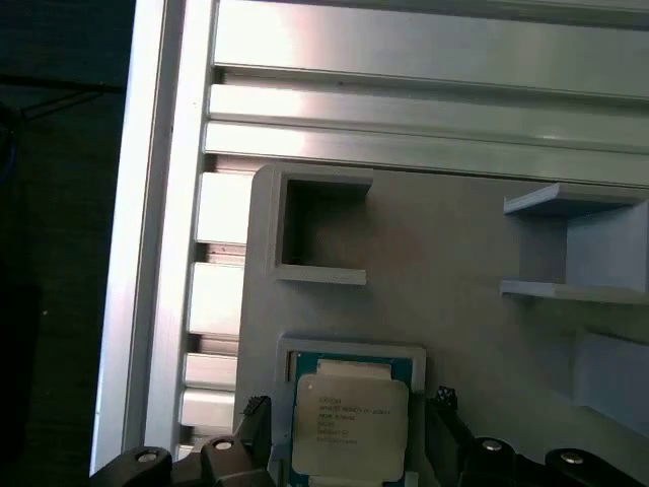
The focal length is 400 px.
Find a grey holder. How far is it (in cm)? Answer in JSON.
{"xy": [584, 233], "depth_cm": 15.7}
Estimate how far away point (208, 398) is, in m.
0.174
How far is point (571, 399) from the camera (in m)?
0.167
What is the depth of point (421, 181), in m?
0.171
